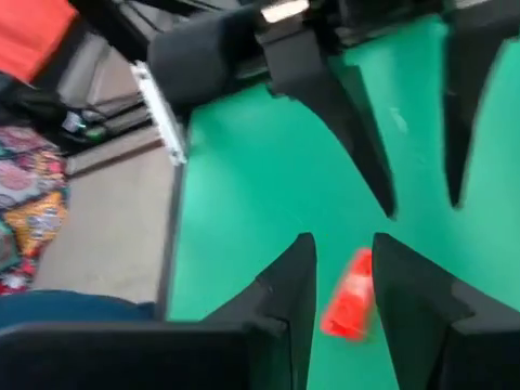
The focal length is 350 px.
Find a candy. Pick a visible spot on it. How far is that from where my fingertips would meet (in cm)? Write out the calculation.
Where the fingertips would meet: at (343, 255), depth ≈ 10.9 cm
Candy: at (348, 297), depth ≈ 31.6 cm
Forward = object depth − fingertip depth = 31.6 − 10.9 = 20.7 cm
Right of the fingertips ≈ 2.4 cm
Down from the fingertips ≈ 7.3 cm
Straight-line distance = √(forward² + right² + down²) = √(20.7² + 2.4² + 7.3²) = 22.1 cm
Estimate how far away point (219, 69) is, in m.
0.135
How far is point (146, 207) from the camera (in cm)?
172.8
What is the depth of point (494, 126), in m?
0.357
